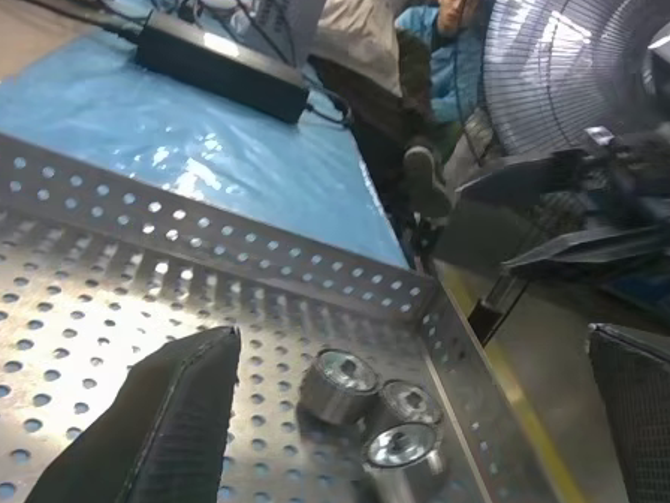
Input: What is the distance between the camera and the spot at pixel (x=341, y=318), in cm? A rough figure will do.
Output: about 39 centimetres
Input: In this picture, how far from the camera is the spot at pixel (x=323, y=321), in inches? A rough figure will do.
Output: about 15 inches
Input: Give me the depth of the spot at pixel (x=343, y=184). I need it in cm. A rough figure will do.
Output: about 63 centimetres
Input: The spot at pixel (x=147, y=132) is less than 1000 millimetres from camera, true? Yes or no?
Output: yes
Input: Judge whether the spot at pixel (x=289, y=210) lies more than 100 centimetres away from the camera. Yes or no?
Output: no
